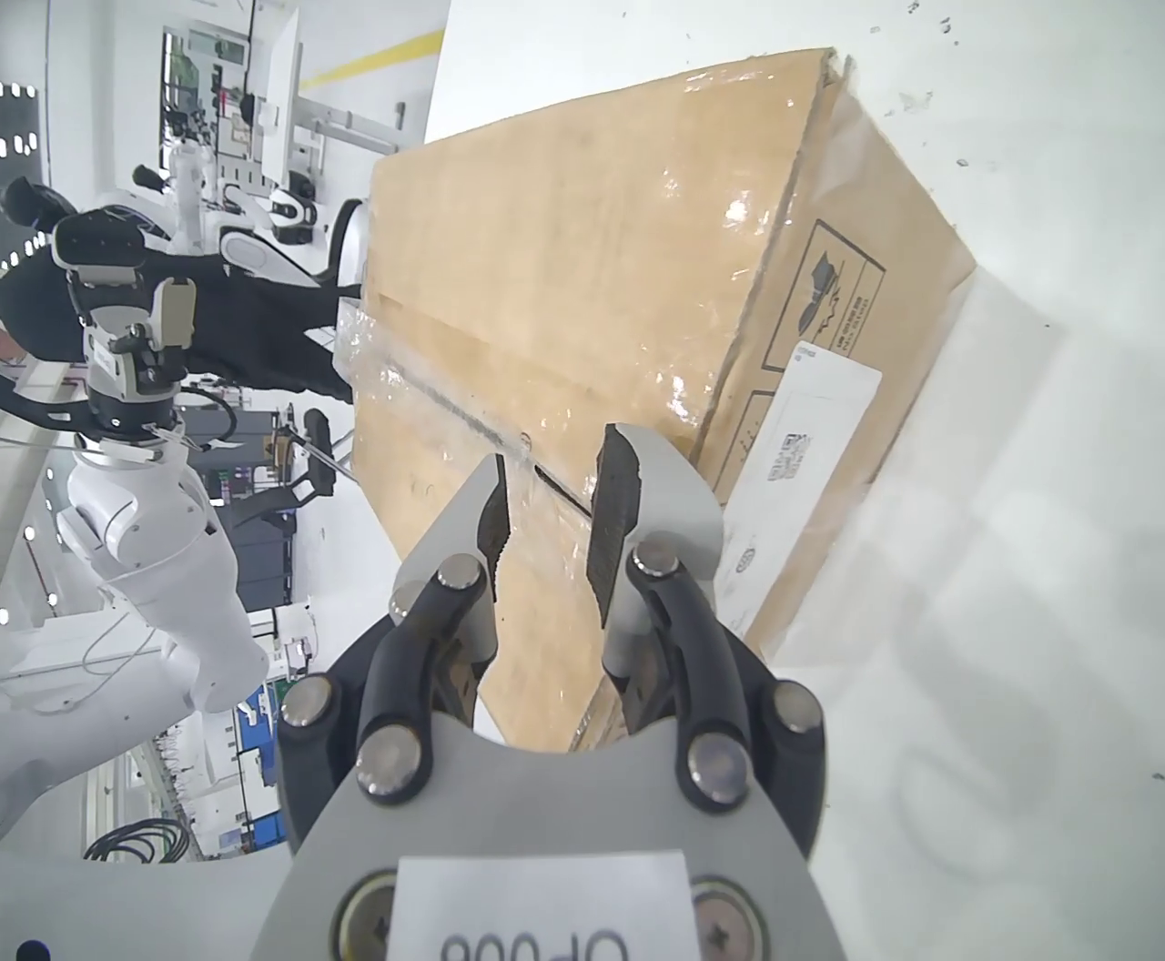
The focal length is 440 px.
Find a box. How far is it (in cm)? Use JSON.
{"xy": [637, 255], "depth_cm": 12.5}
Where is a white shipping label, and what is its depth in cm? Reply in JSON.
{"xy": [823, 399], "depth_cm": 13.6}
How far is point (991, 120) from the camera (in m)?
0.156
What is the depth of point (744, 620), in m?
0.191
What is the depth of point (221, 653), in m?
0.503
